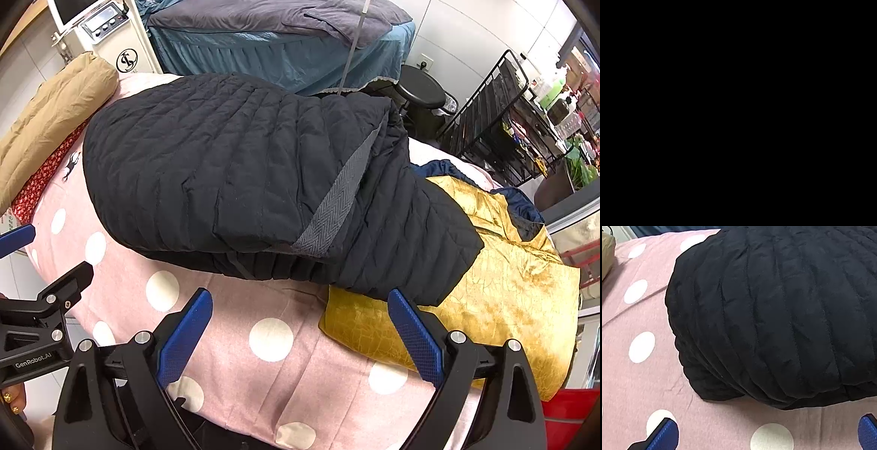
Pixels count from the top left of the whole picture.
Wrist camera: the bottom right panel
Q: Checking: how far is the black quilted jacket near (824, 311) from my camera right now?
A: 0.173 m
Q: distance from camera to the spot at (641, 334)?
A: 0.464 m
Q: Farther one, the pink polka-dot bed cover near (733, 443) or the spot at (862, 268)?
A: The pink polka-dot bed cover near (733, 443)
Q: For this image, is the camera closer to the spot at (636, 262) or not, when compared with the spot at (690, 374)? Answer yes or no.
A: No
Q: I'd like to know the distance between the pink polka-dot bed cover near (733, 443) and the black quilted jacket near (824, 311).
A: 0.276 m
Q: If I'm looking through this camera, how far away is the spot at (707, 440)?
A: 0.356 m
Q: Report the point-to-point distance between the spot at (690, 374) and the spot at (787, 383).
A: 0.194 m
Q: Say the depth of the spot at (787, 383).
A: 0.198 m
